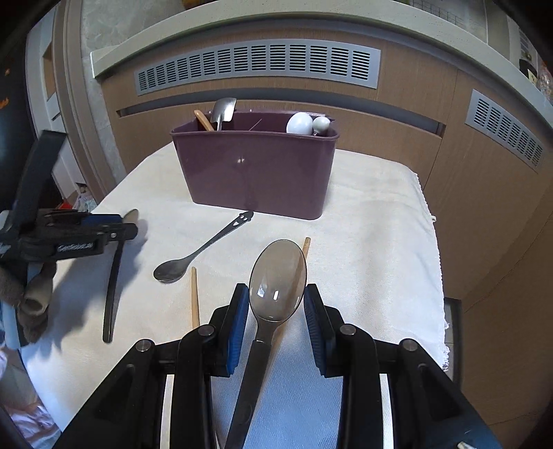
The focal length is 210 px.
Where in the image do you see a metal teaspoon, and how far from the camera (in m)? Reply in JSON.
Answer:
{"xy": [172, 269], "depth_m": 0.202}

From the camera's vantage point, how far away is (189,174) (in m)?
0.242

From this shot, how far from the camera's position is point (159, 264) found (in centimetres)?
20.7

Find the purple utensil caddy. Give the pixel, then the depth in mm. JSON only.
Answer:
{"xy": [256, 172], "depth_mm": 218}

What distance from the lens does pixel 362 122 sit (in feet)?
1.101

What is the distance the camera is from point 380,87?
0.903 feet

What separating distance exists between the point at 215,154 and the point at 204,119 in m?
0.083

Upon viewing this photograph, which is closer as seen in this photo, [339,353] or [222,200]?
[339,353]

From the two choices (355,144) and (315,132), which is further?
(355,144)

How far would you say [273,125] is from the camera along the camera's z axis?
0.798 feet

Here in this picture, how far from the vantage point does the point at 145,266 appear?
0.672ft

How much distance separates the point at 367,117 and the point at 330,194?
19.2 centimetres

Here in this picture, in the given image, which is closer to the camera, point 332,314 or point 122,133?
point 332,314

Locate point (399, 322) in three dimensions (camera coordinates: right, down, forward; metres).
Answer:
(0.109, 0.076, 0.152)

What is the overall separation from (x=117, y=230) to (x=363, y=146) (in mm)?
425

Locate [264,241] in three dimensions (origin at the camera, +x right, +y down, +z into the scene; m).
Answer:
(-0.011, 0.007, 0.229)

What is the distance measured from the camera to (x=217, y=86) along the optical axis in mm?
362

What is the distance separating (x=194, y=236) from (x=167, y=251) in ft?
0.122

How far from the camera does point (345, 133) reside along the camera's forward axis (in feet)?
1.192
